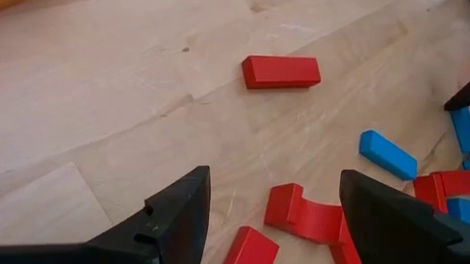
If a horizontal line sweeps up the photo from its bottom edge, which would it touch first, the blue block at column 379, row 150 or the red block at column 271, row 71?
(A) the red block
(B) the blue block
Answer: (B) the blue block
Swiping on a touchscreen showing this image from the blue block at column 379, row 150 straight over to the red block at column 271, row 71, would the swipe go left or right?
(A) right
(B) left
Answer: (B) left
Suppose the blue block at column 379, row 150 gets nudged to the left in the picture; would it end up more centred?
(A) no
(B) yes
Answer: (B) yes
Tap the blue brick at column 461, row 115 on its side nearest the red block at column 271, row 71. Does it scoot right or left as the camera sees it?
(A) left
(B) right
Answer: (B) right
